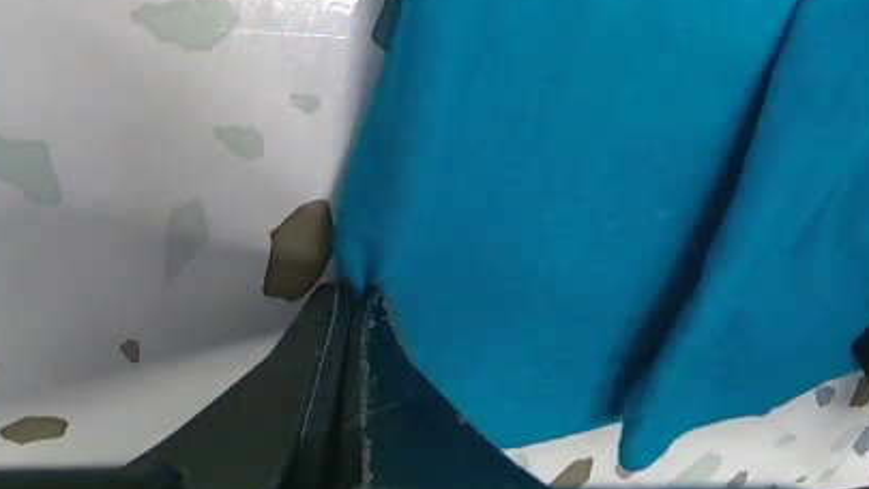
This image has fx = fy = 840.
Prompt: Looking at the image, how far left or right of the fingertips is the blue cloth at (719, 104), in inches? Roughly is fine.
Response: right by 3

Prompt: Please report the distance between the lens and the blue cloth at (719, 104). (Unit: inches) Roughly is fine. Number only.
Response: 6

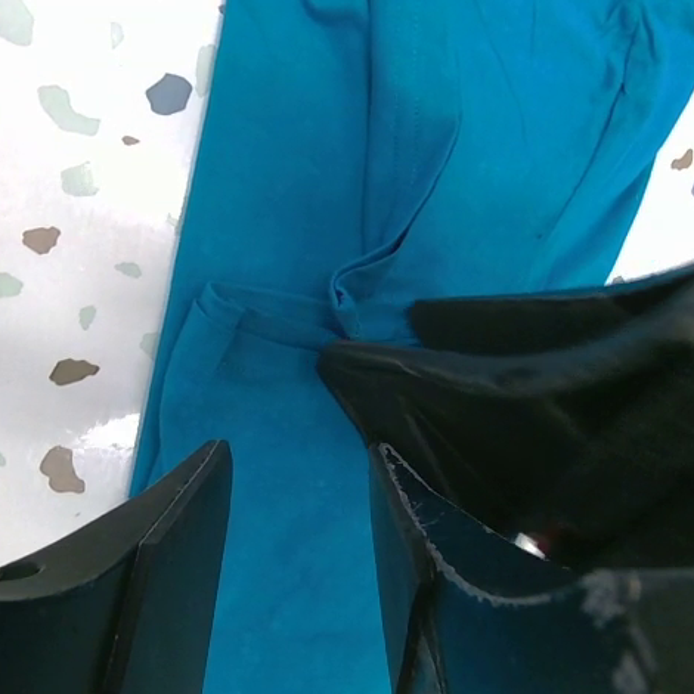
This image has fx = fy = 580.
Prompt: Please report the distance between the lens and the blue cloth at (403, 151). (Unit: inches) Roughly is fine. Number only.
Response: 9

